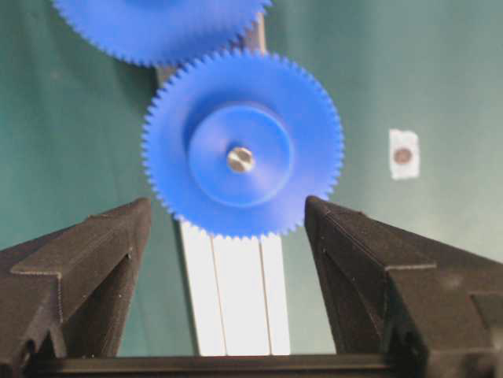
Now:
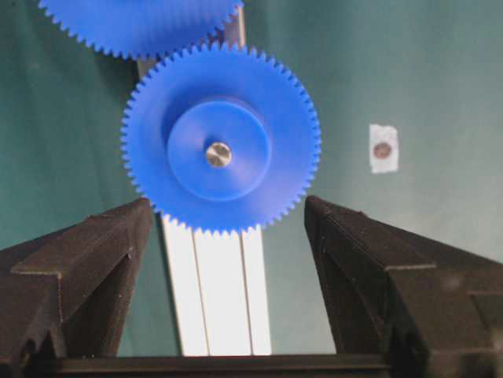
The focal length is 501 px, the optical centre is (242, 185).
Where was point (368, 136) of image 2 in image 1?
[388, 142]
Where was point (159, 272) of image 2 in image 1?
[177, 279]
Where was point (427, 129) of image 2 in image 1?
[449, 134]
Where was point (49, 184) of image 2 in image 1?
[67, 191]
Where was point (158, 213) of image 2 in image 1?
[177, 220]
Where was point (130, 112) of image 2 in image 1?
[150, 118]
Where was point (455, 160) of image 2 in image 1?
[477, 165]
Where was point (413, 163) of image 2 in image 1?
[435, 169]
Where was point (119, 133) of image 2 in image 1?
[139, 140]
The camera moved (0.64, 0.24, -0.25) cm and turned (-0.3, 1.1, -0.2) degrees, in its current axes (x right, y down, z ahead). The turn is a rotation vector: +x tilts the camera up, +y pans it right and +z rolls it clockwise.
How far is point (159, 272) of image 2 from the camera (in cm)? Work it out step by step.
Match in image 1: (177, 279)
Lens distortion: small
Corrected for the turn = (177, 279) rotated by (0.3, -1.1, 0.2) degrees = (167, 276)
Shift in x = 167 - 159 = 8 px, too small to triangulate
Estimated depth: about 37.4 cm
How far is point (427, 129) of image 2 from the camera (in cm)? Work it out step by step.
Match in image 1: (449, 134)
Lens distortion: small
Corrected for the turn = (449, 134) rotated by (0.3, -1.1, 0.2) degrees = (438, 132)
Shift in x = 438 - 427 = 11 px
Pixels from centre = 438 - 242 = 196 px
Depth = (focal length * move right - pixels from centre * move ahead) / shift = (501 * 0.64 - 196 * (-0.25)) / 11 = (320.64 - (-49)) / 11 = 369.64 / 11 = 33.6 cm
